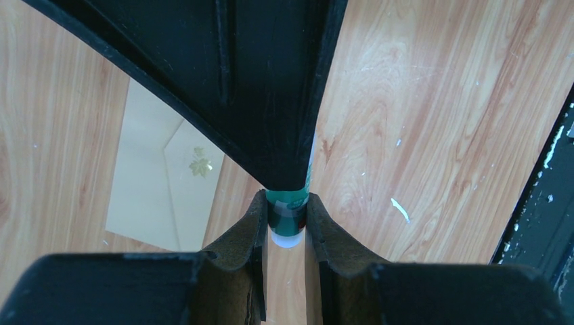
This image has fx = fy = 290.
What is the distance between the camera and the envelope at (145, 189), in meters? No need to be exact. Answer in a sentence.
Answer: Looking through the camera, the envelope at (145, 189) is about 0.31m away.
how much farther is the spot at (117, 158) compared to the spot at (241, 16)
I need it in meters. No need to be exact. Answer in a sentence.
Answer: The difference in camera distance, the spot at (117, 158) minus the spot at (241, 16), is 0.24m.
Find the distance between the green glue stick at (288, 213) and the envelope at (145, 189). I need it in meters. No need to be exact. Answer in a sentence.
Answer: Measured in 3D, the distance from the green glue stick at (288, 213) to the envelope at (145, 189) is 0.24m.
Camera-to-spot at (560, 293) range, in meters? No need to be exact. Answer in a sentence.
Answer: From the viewpoint of this photo, the spot at (560, 293) is 0.31m away.
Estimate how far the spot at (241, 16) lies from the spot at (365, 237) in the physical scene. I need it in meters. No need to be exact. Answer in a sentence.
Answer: The distance separating the spot at (365, 237) and the spot at (241, 16) is roughly 0.29m.
